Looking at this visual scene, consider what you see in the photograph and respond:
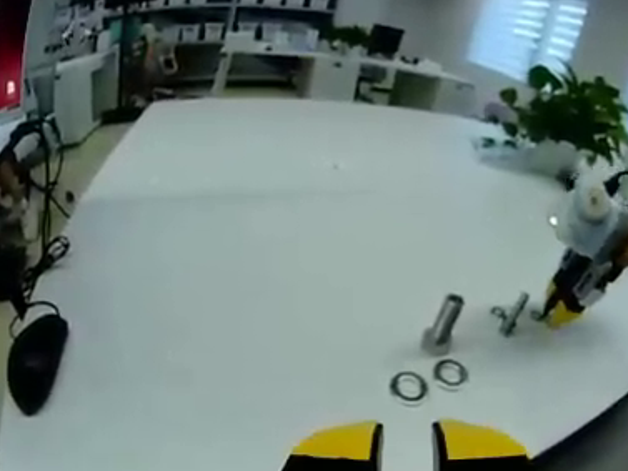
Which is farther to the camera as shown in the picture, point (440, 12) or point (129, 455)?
point (440, 12)

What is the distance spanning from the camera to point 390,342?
34.3 centimetres

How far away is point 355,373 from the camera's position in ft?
1.014

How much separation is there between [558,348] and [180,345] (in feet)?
1.402

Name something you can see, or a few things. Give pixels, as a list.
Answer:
- computer mouse (37, 360)

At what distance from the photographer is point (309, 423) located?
0.867 feet

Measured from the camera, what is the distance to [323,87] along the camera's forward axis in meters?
3.017

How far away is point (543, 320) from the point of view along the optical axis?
0.375m

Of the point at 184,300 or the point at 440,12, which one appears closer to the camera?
the point at 184,300

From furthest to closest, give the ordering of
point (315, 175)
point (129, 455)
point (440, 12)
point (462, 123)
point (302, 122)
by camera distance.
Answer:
point (440, 12)
point (462, 123)
point (302, 122)
point (315, 175)
point (129, 455)

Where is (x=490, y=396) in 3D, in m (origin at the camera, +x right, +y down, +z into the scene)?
(0.165, 0.158, 0.285)

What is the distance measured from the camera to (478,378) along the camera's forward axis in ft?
0.993

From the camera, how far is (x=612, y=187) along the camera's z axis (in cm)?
24.9

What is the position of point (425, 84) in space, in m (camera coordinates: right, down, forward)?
(1.085, -1.619, 3.342)

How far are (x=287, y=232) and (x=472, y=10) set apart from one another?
485.5 cm

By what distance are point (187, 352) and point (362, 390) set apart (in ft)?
0.561

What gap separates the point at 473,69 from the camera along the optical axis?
375.9 centimetres

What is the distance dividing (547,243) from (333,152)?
18.95 inches
